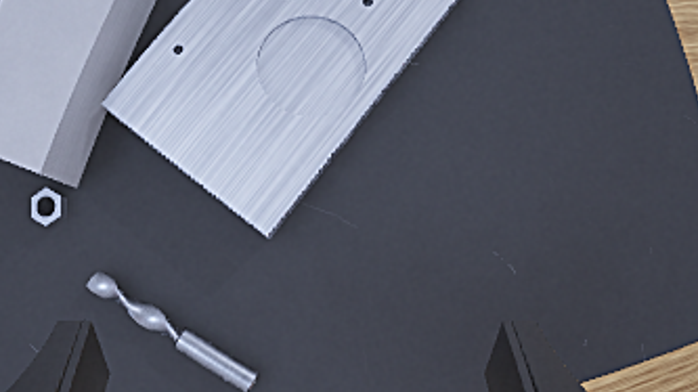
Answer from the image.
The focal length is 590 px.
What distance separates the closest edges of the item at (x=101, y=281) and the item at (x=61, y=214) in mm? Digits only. 32
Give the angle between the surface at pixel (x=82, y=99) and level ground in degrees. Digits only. 89
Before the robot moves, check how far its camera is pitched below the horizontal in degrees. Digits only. 81
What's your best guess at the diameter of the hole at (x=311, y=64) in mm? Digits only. 49
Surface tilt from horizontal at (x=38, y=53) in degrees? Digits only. 0
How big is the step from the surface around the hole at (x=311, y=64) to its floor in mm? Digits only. 3
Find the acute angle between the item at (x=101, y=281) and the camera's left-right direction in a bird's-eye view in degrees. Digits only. 31
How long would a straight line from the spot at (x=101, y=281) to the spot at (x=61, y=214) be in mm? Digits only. 38
